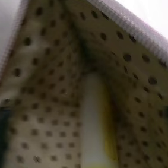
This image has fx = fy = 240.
Checking: how far is the point at (63, 19) from the point at (56, 20)? (Unit: metres) Answer: Somewhere around 0.004 meters.
Checking: how far is the point at (6, 70) from the point at (42, 162)? (Unit: metres) Answer: Somewhere around 0.054 meters.
Checking: how far is the point at (128, 27) from the point at (38, 98)? (Unit: metres) Answer: Somewhere around 0.062 meters.
